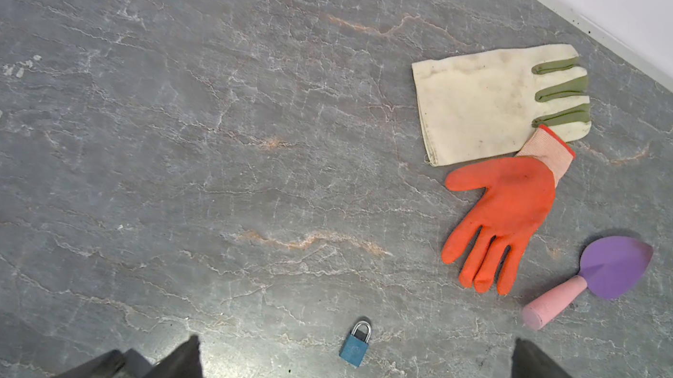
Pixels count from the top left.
If a laser dot intended for the padlock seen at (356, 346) fell on the cream glove seen at (490, 95), would the dot be off to the left or right of where it should be?
Answer:
right
If you stood in front of the camera facing into its lens, which hand would be on the side of the orange glove seen at (519, 181): left or right?
Answer:
left
To guard the padlock against a sideways collision with the cream glove seen at (490, 95), on which side of the padlock should a bumper go, left or right?
Answer:
right
Starting at the middle of the photo, does the path to the orange glove seen at (519, 181) head towards or away from the left border?
Answer:
away from
